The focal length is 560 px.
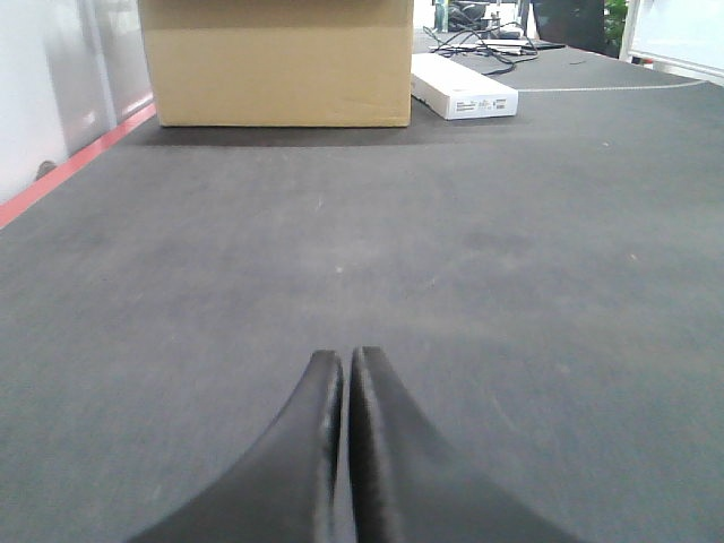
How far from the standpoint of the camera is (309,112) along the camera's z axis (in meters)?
0.884

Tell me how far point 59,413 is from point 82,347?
75mm

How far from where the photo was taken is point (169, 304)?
0.429m

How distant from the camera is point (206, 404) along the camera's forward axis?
1.068 feet

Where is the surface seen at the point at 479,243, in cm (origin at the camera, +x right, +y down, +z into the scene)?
(11.7, -0.3, 51.4)

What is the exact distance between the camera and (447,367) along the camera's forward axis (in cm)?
34.8

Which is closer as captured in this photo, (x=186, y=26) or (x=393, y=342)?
(x=393, y=342)

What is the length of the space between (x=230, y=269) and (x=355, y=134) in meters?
0.440

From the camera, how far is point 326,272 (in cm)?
48.1

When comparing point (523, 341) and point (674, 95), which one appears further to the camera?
point (674, 95)

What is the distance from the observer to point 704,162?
30.88 inches

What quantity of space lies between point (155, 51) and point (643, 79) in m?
1.189

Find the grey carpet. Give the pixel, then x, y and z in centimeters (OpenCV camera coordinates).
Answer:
(508,294), at (11.9, 3.7, 42.6)

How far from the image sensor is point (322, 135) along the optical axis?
86.9cm

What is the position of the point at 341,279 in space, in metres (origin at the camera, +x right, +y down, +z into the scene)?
(-0.009, 0.028, 0.467)

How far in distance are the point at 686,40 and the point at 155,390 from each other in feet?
5.501

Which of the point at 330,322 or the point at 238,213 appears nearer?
the point at 330,322

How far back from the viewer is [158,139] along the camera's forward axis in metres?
0.855
